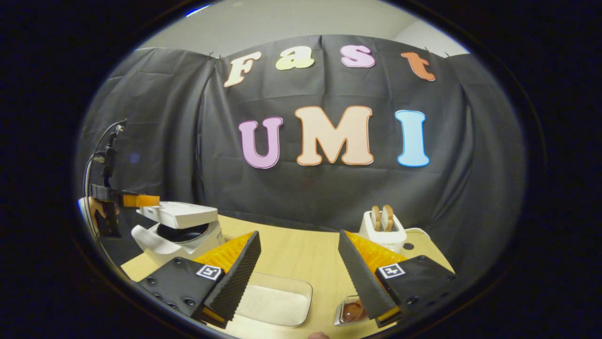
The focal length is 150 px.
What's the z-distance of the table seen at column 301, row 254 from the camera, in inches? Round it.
19 in
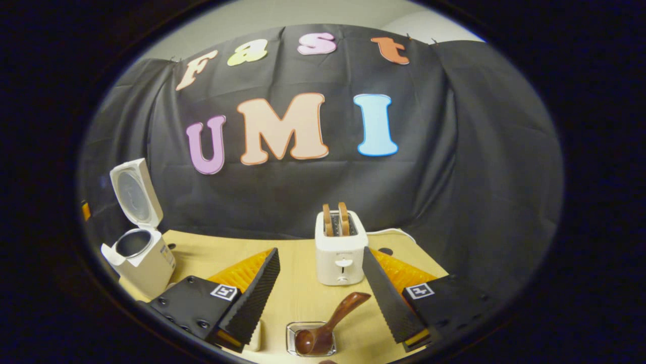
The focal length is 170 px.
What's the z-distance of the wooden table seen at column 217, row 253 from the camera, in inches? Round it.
18 in
